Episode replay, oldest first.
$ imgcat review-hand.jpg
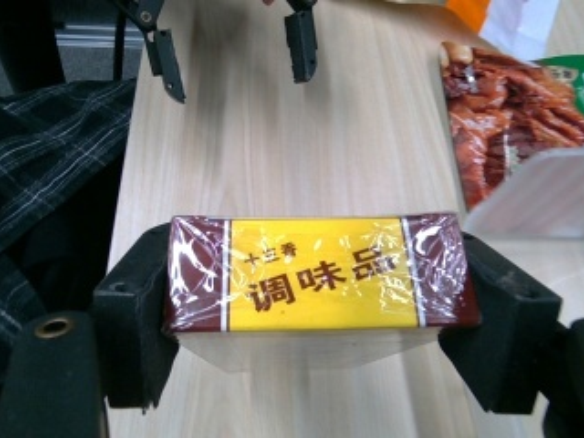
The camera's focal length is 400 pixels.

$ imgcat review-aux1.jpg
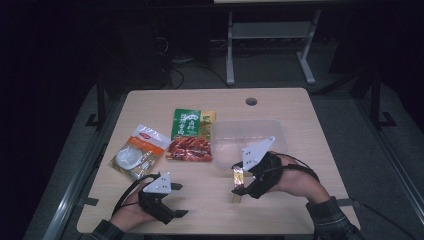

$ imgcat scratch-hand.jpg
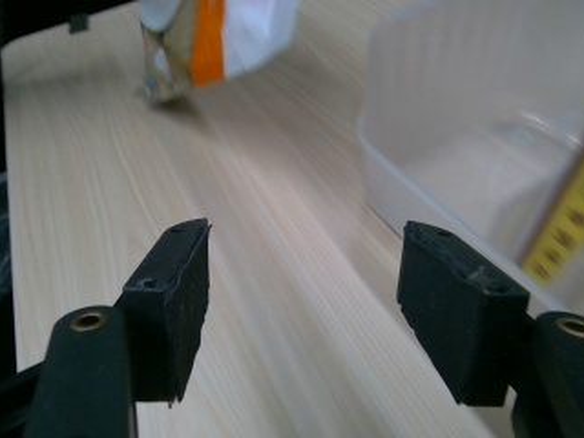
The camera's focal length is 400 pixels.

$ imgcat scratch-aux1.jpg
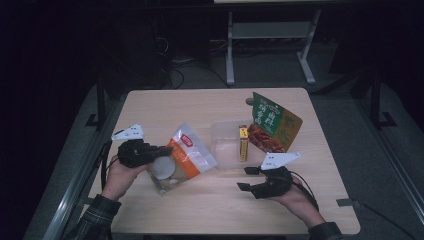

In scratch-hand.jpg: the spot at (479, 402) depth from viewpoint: 7.6 cm
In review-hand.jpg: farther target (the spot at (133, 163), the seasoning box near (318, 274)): The spot at (133, 163)
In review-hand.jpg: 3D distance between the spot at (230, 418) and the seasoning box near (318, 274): 16.7 cm
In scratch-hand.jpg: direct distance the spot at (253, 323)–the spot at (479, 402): 12.5 cm
